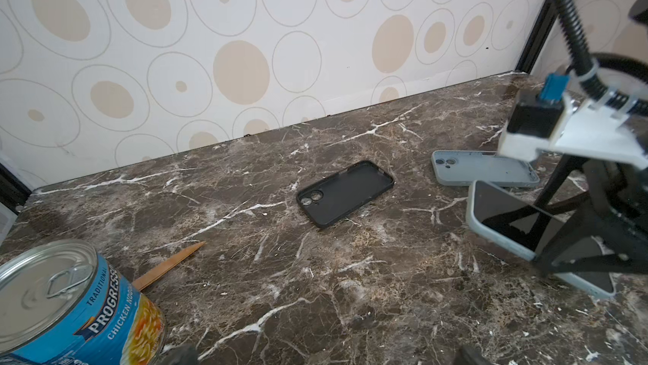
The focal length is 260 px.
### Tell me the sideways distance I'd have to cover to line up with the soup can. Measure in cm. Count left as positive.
17.5

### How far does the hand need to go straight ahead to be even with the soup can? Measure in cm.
6.3

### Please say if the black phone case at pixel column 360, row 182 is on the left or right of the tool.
right

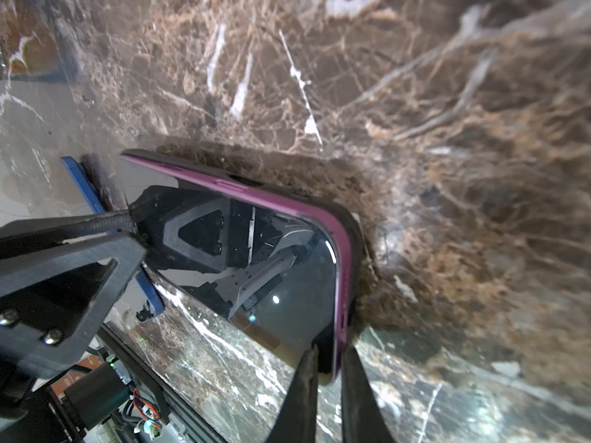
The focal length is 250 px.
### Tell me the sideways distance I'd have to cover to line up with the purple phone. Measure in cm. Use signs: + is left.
2.6

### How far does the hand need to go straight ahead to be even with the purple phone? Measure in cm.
2.0

